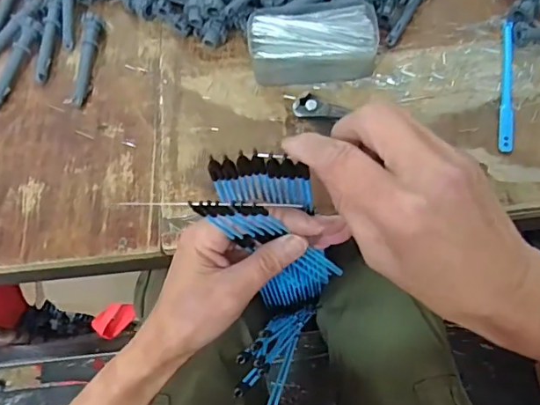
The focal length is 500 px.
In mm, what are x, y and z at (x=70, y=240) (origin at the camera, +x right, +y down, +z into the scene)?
(-168, 33, 438)

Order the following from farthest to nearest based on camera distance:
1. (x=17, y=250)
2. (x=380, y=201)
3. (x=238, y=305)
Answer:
(x=17, y=250) > (x=238, y=305) > (x=380, y=201)

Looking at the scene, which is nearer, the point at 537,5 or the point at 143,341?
the point at 143,341

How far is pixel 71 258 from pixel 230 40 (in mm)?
259

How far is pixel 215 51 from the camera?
0.51 metres

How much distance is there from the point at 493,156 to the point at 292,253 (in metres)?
0.24

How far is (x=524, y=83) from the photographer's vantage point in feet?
1.55

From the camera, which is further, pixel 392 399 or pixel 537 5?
pixel 537 5

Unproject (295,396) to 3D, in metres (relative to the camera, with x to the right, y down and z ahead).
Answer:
(0.056, 0.435, 1.091)

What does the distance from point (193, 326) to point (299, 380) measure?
850 millimetres

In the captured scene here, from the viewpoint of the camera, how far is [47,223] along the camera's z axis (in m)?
0.45

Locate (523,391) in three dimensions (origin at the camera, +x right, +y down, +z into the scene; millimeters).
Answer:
(572, 425, 1059)

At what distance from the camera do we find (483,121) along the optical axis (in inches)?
18.05

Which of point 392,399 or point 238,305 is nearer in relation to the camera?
point 238,305

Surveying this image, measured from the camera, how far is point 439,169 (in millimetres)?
222

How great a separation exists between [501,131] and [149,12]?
366mm

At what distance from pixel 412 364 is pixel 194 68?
0.35 metres

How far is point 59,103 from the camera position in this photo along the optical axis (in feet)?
1.64

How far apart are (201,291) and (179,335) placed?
0.03m

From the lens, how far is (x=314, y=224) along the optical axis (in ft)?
1.00

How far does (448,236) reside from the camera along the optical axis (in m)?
0.22

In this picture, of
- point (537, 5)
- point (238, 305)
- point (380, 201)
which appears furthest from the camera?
point (537, 5)

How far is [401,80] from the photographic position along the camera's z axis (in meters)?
0.48
